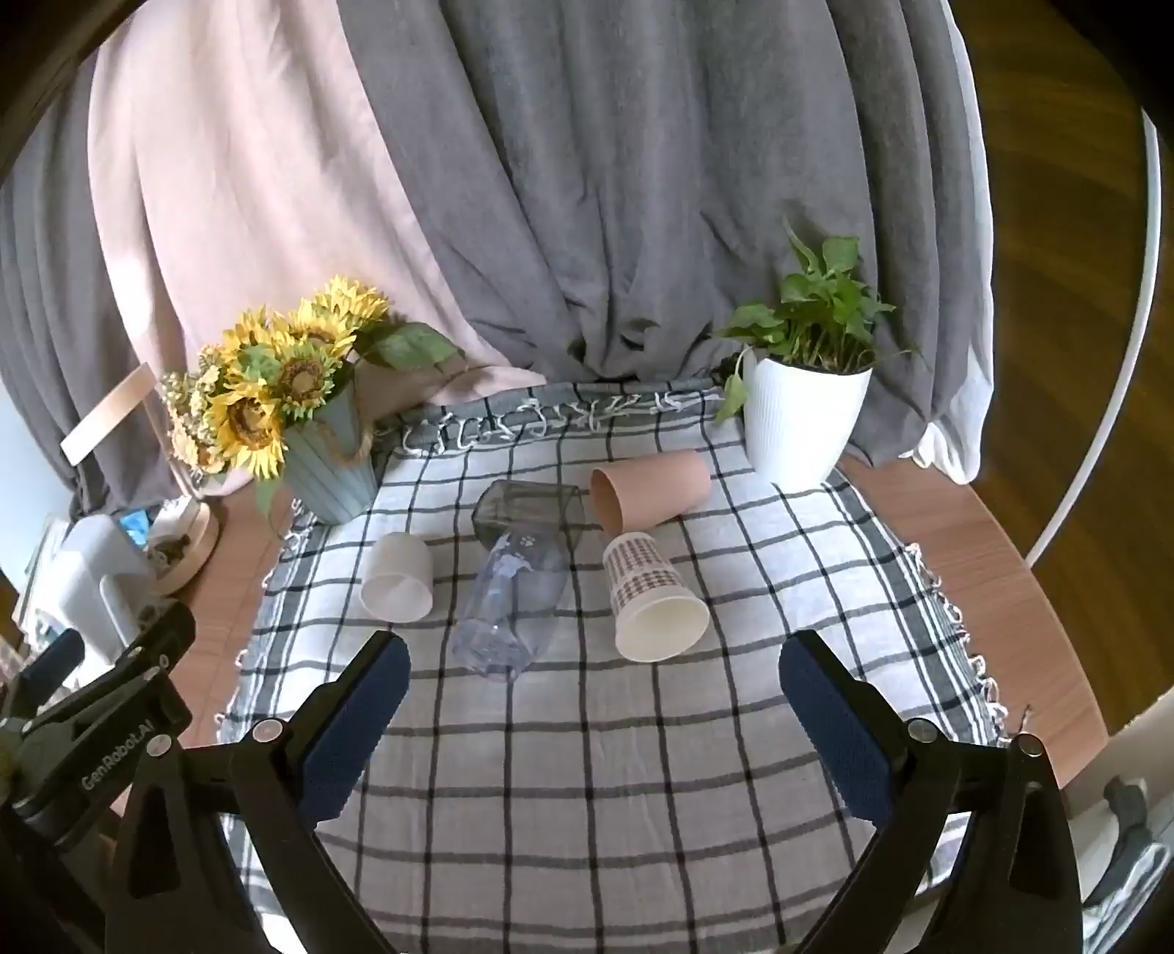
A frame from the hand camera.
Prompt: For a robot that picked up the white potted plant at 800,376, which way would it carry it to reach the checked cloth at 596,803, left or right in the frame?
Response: left

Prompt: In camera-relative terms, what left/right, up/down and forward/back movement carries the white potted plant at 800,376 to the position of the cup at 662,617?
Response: 13.9 cm to the left, 19.9 cm down and 5.1 cm back

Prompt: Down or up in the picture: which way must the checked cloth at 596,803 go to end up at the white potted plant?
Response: up

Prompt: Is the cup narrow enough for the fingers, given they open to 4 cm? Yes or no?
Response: no

